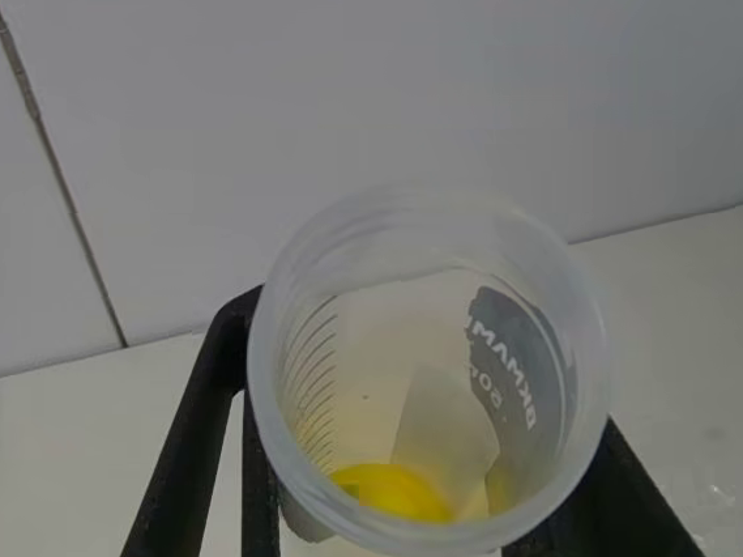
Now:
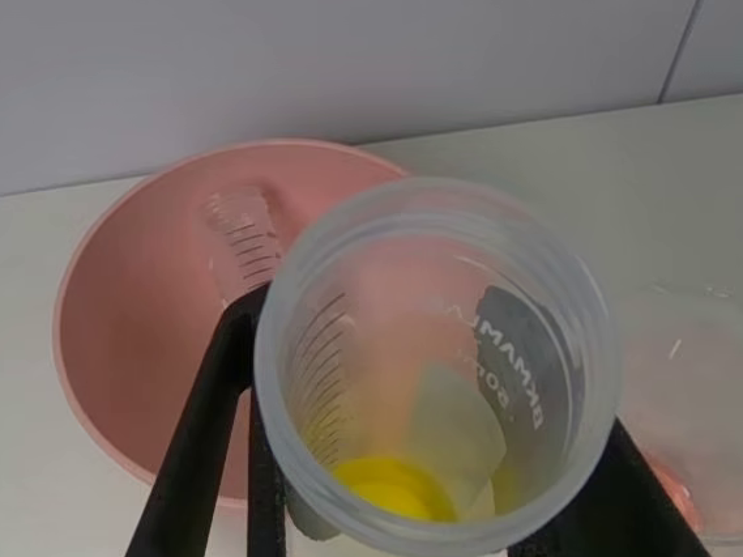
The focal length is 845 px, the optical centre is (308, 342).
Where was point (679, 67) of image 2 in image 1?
[113, 327]
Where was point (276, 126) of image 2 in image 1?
out of view
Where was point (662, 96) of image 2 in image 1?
[118, 349]
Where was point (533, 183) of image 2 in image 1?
out of view
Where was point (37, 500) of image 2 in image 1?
out of view
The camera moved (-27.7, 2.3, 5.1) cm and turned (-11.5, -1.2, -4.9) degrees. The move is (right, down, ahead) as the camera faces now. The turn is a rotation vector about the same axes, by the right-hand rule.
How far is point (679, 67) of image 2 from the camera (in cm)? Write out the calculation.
Same point in image 1: (113, 327)
Lens distortion: small
Without the rotation = (113, 327) rotated by (11.5, 1.2, 4.9) degrees = (136, 139)
Parallax in x = 136 − 679 = -543 px
Pixels from centre = 136 − 308 = -172 px
Depth = (focal length × move right − pixels from centre × move ahead) / parallax = (845 × (-27.7) − (-172) × 5.1) / (-543) = (-23406.5 − (-877.2)) / (-543) = -22529.3 / (-543) = 41.5 cm
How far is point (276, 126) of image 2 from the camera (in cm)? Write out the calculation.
Same point in image 1: out of view, so can't triangulate
Depth by eye ≈ 40.6 cm
